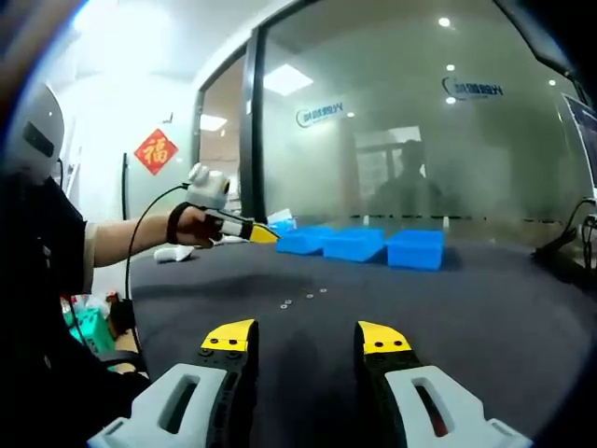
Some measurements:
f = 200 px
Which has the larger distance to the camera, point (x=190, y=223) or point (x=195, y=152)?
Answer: point (x=195, y=152)
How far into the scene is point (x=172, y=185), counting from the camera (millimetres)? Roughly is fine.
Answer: 1427
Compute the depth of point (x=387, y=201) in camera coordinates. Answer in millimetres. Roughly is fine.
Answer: 643
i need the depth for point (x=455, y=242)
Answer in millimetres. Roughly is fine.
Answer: 502
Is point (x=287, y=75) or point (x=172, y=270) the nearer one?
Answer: point (x=172, y=270)
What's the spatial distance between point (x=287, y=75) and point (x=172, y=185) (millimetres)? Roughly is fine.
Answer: 1335
